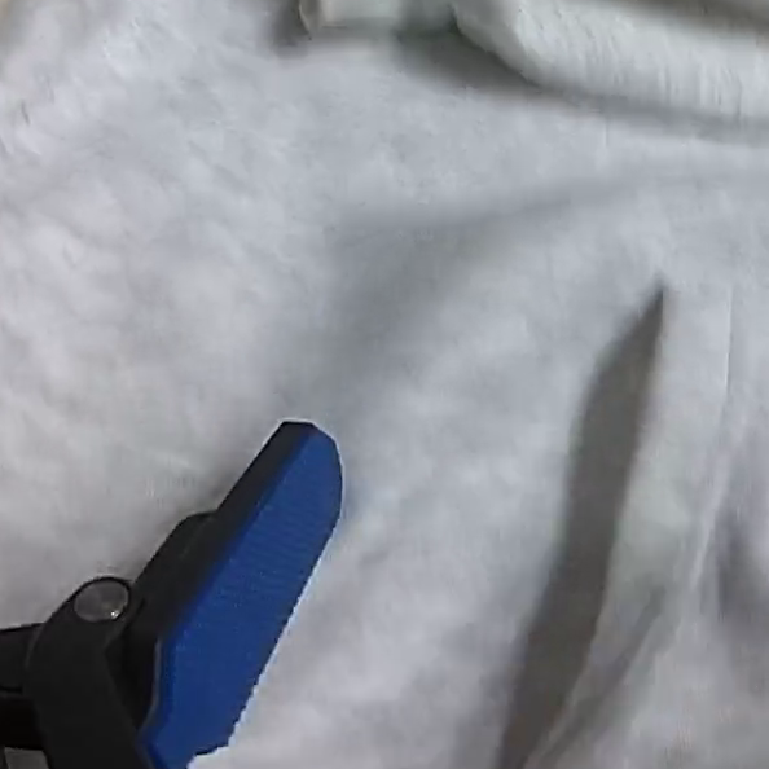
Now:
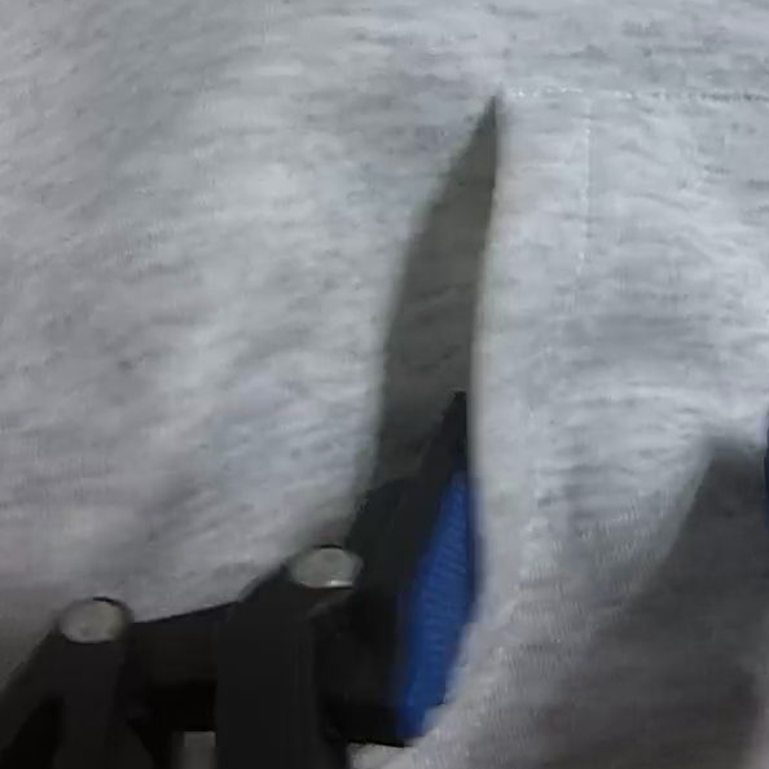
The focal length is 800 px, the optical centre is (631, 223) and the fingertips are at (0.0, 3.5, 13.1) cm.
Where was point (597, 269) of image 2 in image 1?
[734, 439]
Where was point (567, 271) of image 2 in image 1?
[712, 438]
